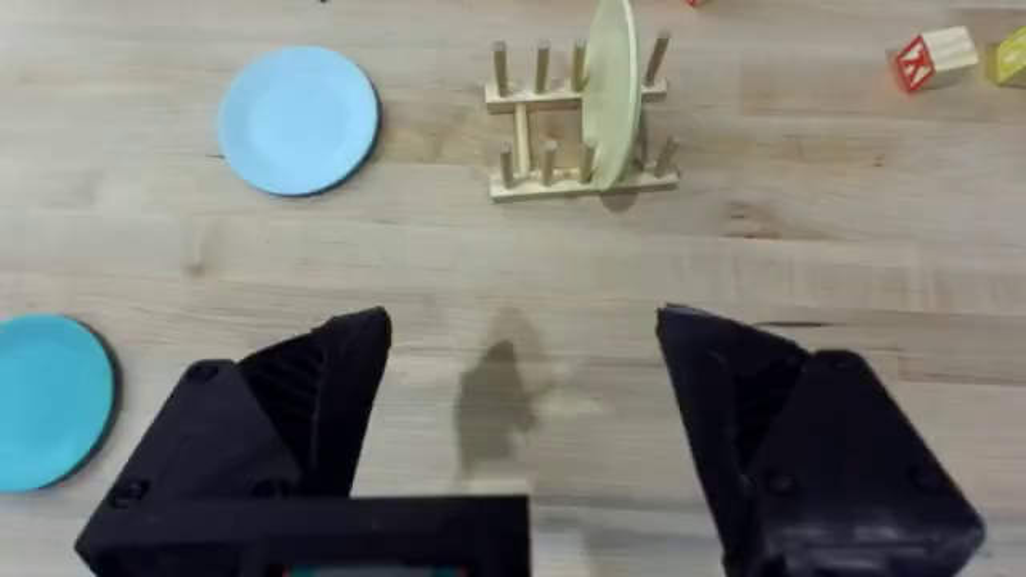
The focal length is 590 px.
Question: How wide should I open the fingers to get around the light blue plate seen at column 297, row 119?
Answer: 11.5 centimetres.

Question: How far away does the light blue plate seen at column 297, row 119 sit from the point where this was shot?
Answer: 42.2 centimetres.

